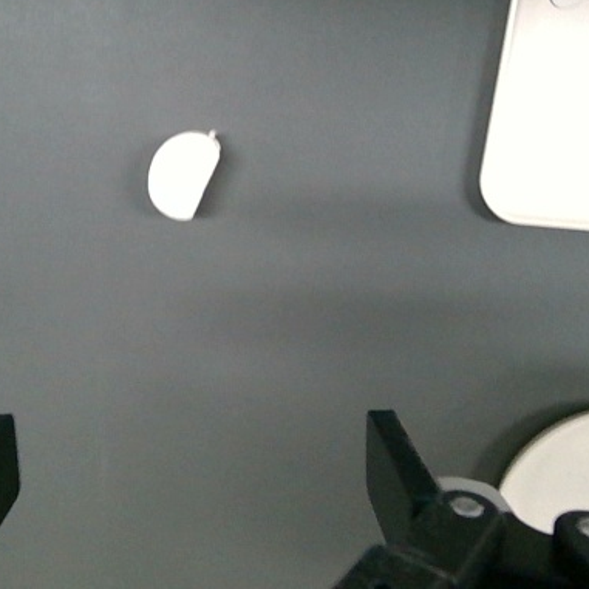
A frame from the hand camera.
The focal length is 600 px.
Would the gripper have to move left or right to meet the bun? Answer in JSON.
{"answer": "left"}

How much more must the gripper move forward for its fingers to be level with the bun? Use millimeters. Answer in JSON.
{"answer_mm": 268}

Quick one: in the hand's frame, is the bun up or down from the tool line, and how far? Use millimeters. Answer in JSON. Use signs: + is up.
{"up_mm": 74}

